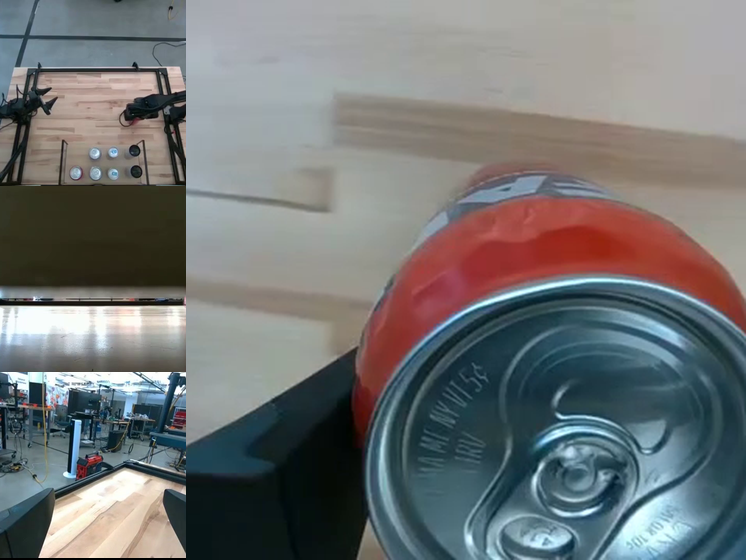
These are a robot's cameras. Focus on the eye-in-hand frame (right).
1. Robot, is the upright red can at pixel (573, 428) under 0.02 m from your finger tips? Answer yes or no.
no
